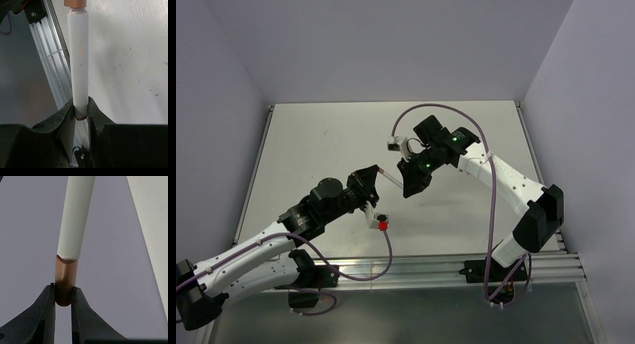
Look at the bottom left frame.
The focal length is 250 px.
Prompt: depth of the brownish-red cap at [65, 279]
I need it in centimeters. Tell me briefly.
Response: Somewhere near 13.6 cm.

Prompt: What width must the gripper clear to close on the brownish-red cap at [65, 279] in centimeters? Tell me briefly.
Response: Just about 1.1 cm.

